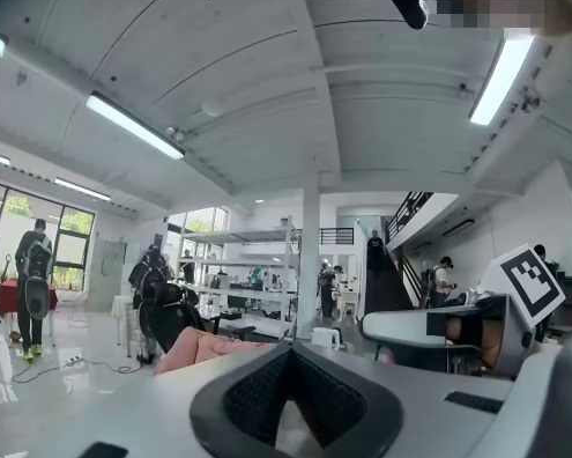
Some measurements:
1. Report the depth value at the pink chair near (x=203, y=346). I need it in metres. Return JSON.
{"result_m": 0.80}
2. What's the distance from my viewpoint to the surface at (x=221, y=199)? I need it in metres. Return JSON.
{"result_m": 3.35}
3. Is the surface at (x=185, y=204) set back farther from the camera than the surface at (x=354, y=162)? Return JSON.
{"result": true}
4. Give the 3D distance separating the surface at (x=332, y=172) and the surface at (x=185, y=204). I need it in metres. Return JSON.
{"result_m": 3.15}
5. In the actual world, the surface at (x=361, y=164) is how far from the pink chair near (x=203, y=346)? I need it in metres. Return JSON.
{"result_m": 2.69}
